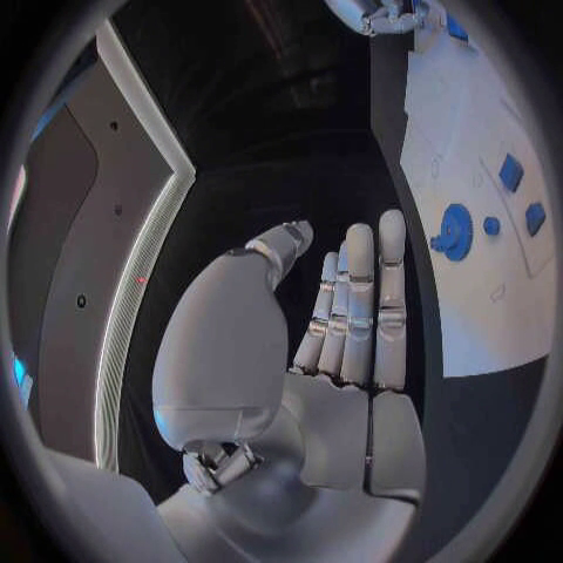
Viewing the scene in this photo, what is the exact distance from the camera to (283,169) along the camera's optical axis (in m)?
0.904

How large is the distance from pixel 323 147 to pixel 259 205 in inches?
19.53

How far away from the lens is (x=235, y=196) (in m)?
1.019

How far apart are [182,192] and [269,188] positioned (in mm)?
1178

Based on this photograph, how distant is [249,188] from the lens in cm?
98.0

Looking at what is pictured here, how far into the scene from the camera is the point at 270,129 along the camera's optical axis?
968 mm

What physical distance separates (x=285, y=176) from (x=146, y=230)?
143.9 cm

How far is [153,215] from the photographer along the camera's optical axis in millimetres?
1245

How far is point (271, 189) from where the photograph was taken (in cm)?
89.0

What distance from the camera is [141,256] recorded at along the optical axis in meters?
1.208

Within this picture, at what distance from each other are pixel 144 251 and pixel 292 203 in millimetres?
1503

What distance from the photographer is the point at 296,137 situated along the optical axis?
3.113 ft

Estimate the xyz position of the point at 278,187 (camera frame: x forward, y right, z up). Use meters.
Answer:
(0.872, -0.028, 0.452)

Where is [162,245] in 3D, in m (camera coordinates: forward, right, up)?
(1.343, -1.242, 0.306)
